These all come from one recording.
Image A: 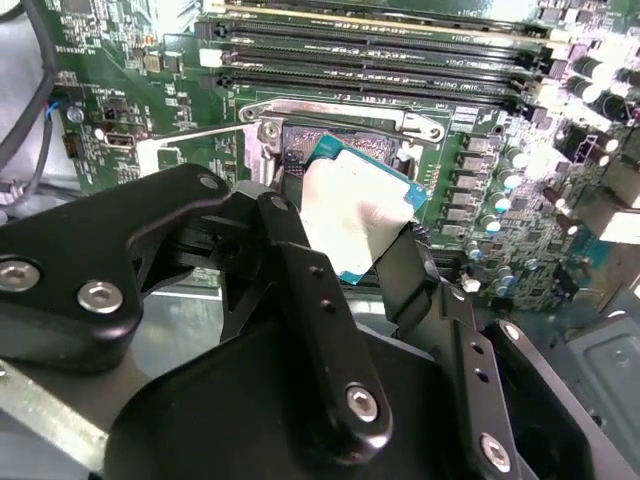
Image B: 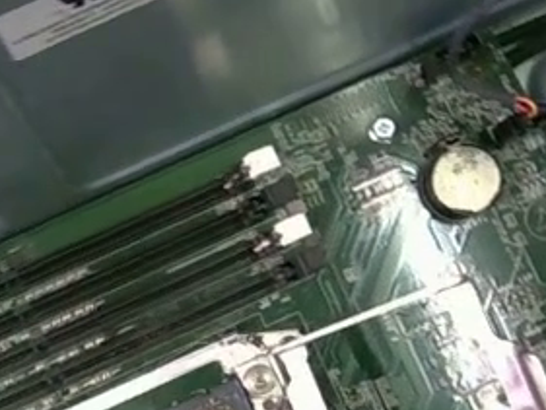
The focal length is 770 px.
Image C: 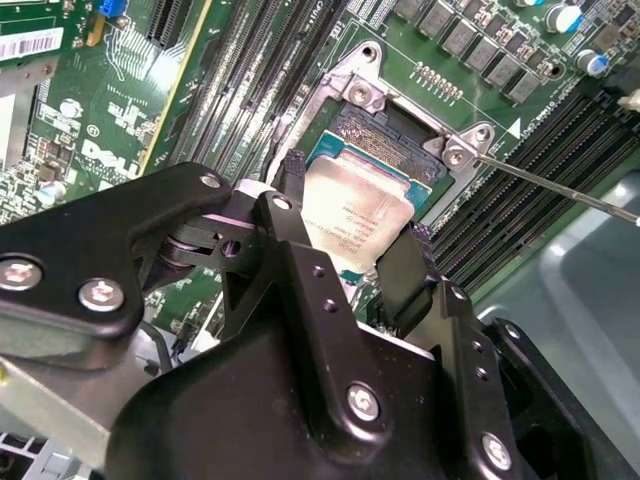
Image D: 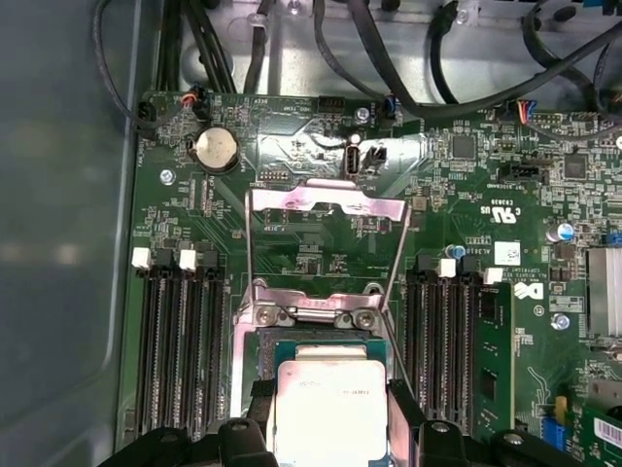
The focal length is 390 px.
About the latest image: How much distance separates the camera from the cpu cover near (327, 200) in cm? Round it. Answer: The cpu cover near (327, 200) sits about 14 centimeters away.
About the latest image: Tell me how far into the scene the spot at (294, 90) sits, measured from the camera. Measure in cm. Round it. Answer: About 21 centimeters from the camera.
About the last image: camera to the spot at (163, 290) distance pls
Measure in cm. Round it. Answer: Close to 18 centimeters.
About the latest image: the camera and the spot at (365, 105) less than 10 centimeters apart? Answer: No
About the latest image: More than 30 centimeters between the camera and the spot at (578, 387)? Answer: No
